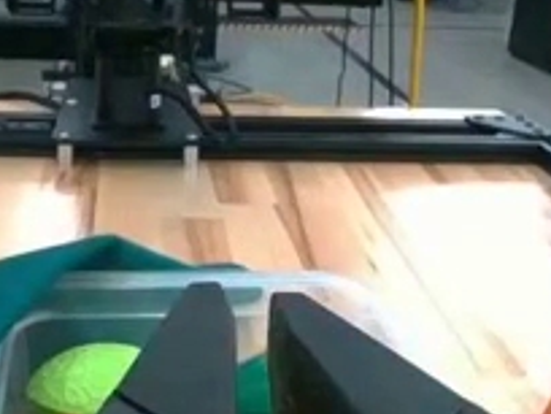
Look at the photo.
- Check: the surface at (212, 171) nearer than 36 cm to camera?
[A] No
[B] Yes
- A
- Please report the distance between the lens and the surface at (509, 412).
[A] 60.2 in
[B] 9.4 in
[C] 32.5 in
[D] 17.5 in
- D
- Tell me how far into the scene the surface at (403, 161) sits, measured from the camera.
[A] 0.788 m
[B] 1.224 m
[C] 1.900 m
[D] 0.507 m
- A
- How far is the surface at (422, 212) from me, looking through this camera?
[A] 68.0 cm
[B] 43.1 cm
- A
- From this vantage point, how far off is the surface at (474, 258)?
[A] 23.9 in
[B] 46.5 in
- A
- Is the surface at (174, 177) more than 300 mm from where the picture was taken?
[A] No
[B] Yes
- B
